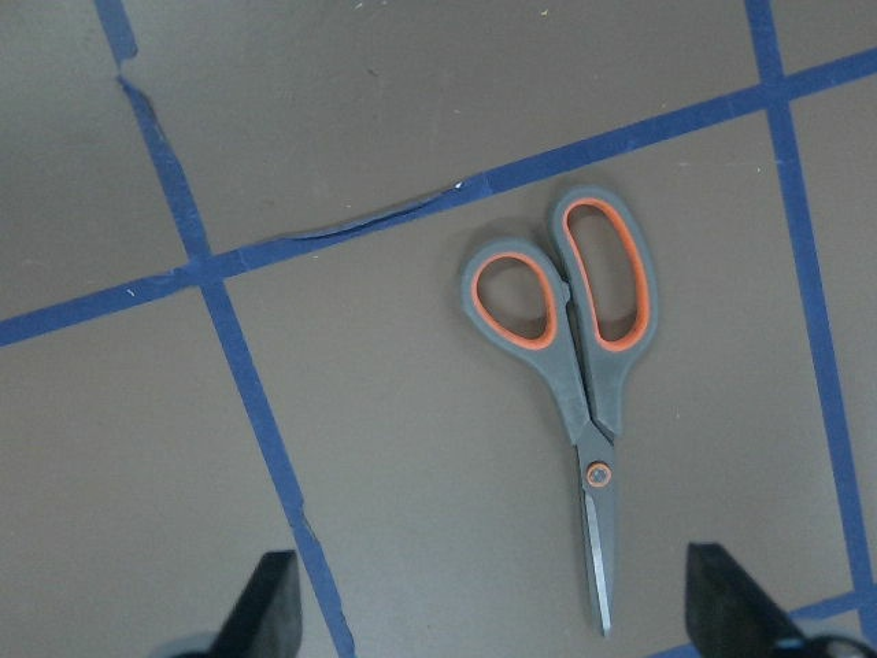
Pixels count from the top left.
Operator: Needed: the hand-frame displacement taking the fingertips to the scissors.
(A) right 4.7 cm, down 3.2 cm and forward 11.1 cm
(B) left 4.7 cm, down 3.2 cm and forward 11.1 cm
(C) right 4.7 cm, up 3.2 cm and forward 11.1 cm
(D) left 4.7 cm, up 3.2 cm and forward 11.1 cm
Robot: (C) right 4.7 cm, up 3.2 cm and forward 11.1 cm
